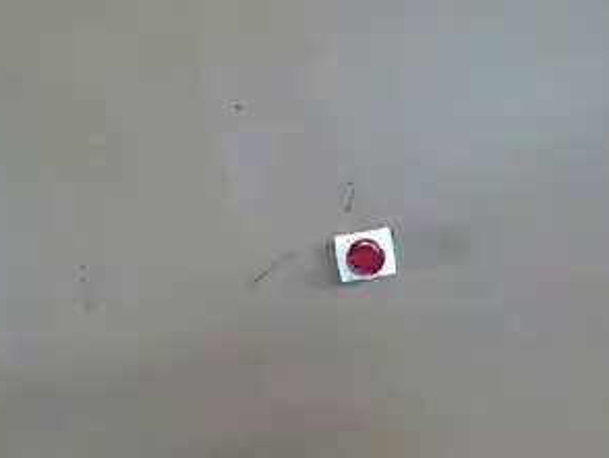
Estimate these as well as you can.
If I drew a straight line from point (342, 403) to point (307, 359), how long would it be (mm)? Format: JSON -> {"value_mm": 41}
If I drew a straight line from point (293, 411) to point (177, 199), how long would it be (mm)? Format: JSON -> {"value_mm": 171}
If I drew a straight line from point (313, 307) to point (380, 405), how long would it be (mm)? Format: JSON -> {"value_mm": 86}
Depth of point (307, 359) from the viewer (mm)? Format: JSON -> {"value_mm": 573}
